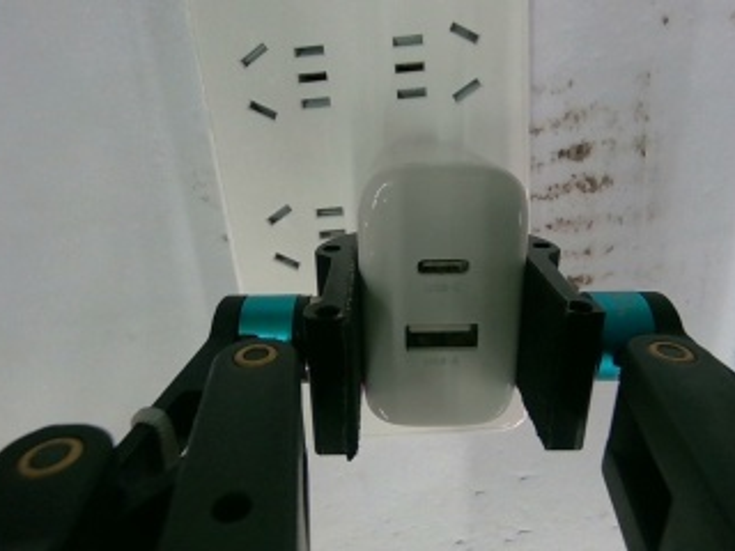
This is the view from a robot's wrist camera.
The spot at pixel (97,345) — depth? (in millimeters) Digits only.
192
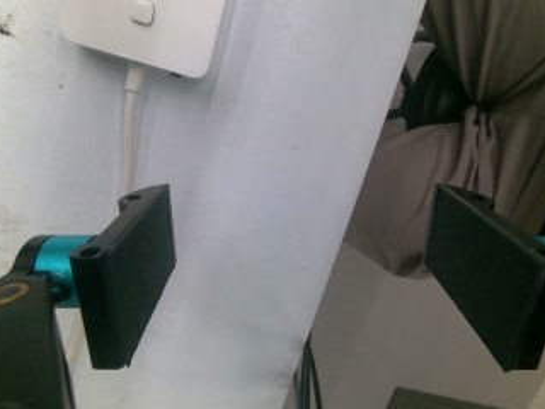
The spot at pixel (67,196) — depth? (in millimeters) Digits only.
256
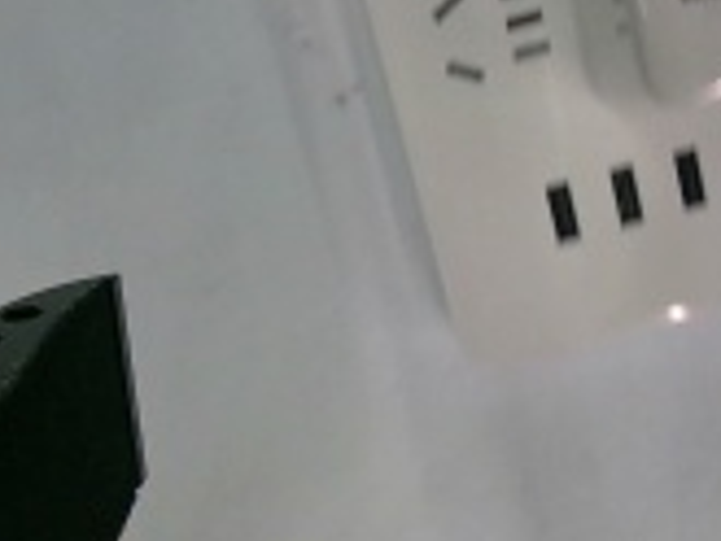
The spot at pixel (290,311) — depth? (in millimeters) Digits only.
236
